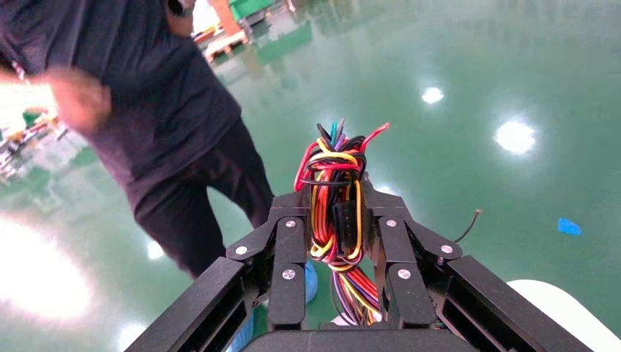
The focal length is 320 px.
Query: If you measured from the camera, how much farther would the surface at column 132, row 184 be than the surface at column 148, row 90? Report lengths in centimetres.
Result: 12.9
Query: Let me know the depth of the surface at column 77, row 13. Report lengths in centimetres.
Result: 66.3
Query: The surface at column 545, row 182 or the surface at column 51, row 26, which one's closer?
Result: surface at column 51, row 26
Query: Depth of the surface at column 359, row 112 from the viewer? Report lengths in centimetres.
Result: 273.8
Query: Need depth of the surface at column 442, row 83 from the camera. Report lengths in centimetres.
Result: 259.8
